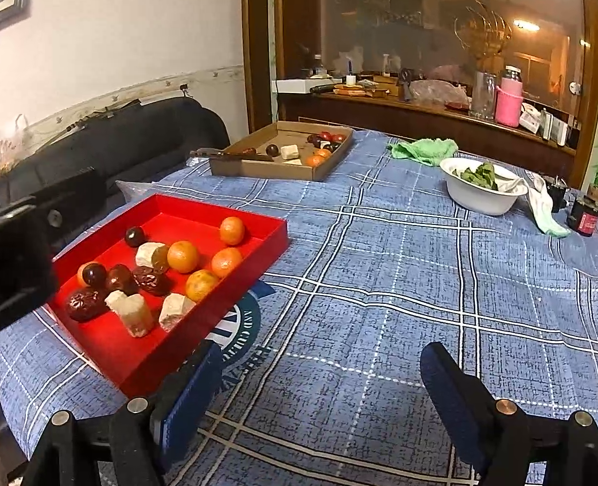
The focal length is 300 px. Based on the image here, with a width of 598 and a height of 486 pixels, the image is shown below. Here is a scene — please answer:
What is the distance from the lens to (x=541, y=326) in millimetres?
212

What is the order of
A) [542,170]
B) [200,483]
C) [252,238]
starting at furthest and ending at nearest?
[542,170]
[252,238]
[200,483]

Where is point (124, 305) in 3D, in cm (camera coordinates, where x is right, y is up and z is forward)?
(-15.2, -5.1, 22.3)

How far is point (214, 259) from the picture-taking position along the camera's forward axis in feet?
0.938

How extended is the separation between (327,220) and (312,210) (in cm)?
3.1

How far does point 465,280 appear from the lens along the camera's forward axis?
274mm

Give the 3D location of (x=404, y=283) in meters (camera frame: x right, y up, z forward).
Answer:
(0.102, -0.038, 0.275)

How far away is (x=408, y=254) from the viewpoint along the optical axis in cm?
31.8

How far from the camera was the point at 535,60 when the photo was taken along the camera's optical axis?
0.610 metres

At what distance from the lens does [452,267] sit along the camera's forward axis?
0.974ft

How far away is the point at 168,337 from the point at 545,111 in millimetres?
994

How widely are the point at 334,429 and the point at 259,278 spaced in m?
0.170

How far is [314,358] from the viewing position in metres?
0.213

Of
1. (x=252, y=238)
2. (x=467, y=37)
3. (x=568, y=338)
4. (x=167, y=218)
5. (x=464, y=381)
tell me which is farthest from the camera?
(x=467, y=37)

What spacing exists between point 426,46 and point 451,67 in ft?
0.407

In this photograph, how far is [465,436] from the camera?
0.059 meters

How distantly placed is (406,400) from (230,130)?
1751 millimetres

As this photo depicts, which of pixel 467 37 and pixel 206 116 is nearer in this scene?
pixel 467 37

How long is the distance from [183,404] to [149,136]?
4.414 ft

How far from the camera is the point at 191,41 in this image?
4.188 feet

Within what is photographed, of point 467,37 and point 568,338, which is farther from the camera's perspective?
point 467,37

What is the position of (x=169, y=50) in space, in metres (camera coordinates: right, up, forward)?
(-0.689, 1.008, 1.215)

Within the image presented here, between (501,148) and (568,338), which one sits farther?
(501,148)
